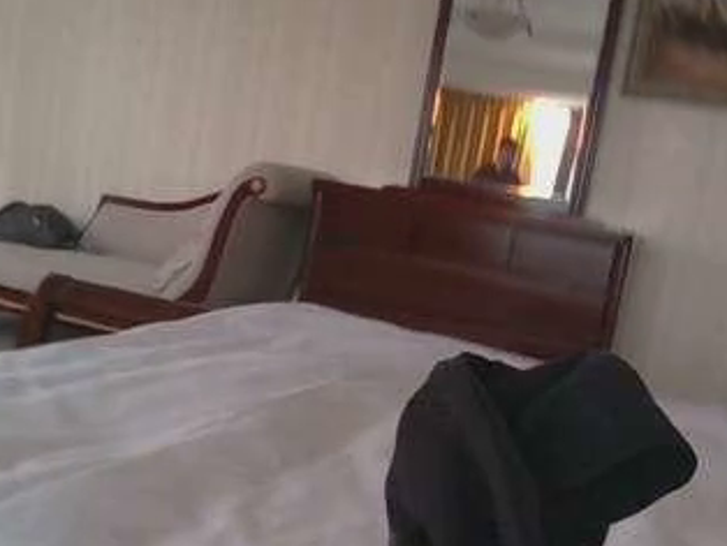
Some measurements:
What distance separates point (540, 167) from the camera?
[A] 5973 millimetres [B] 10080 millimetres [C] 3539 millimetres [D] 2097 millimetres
[C]
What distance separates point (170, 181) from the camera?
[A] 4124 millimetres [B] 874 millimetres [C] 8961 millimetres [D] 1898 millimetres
[A]
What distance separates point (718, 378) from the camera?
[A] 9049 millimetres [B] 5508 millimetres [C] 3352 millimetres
[C]
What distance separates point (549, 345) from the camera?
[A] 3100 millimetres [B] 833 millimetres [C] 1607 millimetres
[A]
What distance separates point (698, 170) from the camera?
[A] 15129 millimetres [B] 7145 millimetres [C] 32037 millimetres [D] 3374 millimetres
[D]
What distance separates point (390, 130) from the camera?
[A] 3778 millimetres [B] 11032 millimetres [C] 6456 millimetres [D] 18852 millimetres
[A]
